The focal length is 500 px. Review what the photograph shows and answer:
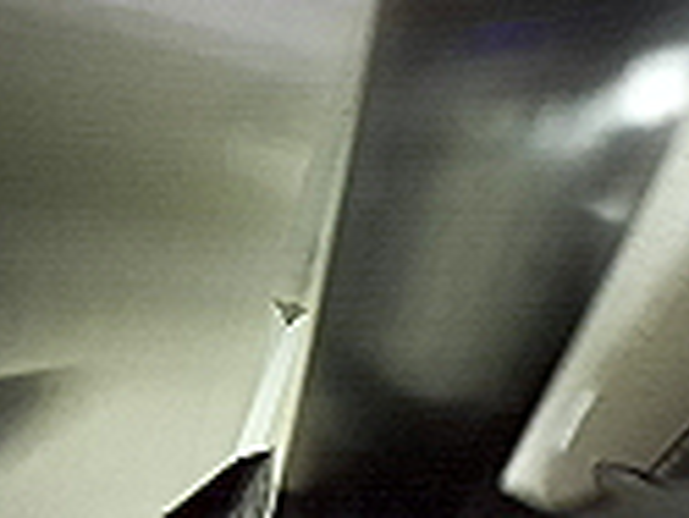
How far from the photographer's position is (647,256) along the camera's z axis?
0.60 meters

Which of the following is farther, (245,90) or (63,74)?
(245,90)

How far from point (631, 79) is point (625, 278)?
2.031ft

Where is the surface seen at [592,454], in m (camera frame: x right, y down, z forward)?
(0.362, 0.286, 0.717)

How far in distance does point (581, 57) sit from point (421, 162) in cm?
2.5

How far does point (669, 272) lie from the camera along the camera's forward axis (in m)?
0.61

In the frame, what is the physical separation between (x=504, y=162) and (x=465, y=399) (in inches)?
1.75

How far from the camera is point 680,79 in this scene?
79mm

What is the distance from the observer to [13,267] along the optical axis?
129 millimetres

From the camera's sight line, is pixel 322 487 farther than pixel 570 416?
No

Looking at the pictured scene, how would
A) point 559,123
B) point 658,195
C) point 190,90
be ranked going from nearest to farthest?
point 559,123
point 190,90
point 658,195

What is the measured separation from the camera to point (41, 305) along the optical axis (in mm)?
139

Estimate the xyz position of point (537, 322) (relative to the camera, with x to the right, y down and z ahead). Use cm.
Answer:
(3.3, 1.1, 8.5)

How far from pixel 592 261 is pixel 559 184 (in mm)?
17

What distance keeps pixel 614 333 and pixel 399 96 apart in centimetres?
66.6

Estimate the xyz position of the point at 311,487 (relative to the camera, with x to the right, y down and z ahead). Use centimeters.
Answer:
(-0.7, 5.1, 11.1)

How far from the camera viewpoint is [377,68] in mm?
73

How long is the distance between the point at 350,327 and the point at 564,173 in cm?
4.4

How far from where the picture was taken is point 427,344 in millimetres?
88

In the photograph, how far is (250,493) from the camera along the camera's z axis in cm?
9.1

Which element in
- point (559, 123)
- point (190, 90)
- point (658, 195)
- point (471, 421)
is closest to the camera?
point (559, 123)

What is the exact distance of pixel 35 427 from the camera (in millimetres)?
158
